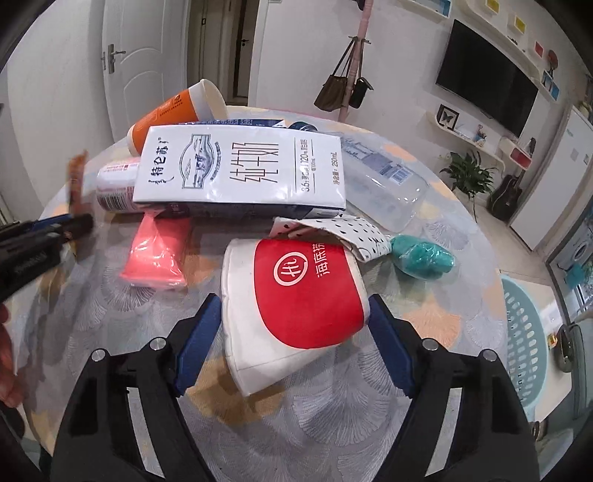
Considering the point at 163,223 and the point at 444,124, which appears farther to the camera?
the point at 444,124

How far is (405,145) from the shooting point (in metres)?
1.611

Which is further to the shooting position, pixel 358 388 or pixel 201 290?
pixel 201 290

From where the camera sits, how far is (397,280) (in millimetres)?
160

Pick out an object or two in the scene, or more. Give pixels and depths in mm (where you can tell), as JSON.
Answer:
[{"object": "light-blue basket", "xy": [526, 334]}, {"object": "clear bottle", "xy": [382, 185]}, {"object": "teal wad", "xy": [423, 260], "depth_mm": 129}, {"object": "white milk carton", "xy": [241, 171], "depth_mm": 120}, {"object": "pink packet", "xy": [156, 252], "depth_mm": 126}, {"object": "red-and-white paper cup", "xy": [293, 300], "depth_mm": 103}]

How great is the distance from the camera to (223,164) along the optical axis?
0.386ft

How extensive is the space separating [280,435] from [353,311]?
7.8 centimetres

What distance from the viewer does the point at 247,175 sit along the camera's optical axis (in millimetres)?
120

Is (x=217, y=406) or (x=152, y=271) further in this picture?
(x=152, y=271)

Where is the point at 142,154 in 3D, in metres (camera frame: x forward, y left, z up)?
(0.104, 0.089, 0.051)

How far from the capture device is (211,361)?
0.359ft

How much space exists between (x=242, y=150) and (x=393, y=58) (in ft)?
5.711

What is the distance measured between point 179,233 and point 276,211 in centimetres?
7.1

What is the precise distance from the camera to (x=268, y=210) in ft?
0.446

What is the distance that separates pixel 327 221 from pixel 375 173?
8.5cm

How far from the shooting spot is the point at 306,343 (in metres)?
0.097

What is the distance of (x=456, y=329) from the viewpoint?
13.5 cm

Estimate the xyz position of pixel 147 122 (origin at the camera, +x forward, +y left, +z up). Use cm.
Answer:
(18.2, 15.9, 12.6)
